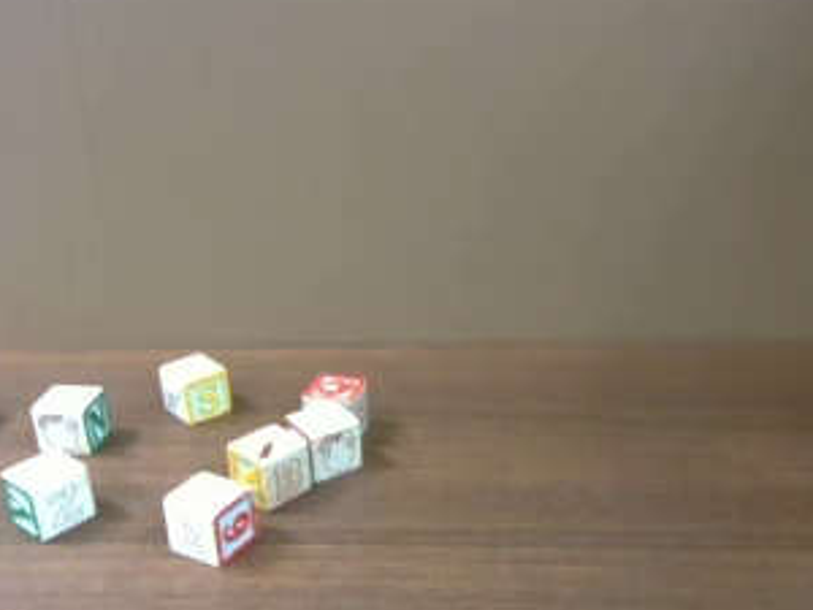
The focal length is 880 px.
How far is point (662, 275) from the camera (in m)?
0.63
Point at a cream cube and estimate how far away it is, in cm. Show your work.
Pixel: (47, 486)
Edge pixels: (8, 514), (88, 474)
Apparent size = √((88 - 8)² + (514 - 474)²) = 89 px
True size ≈ 4.2 cm
Depth = focal length × true size / apparent size = 880 × 4.2 / 89 = 41.5 cm
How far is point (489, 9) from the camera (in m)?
0.55
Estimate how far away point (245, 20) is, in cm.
54.7
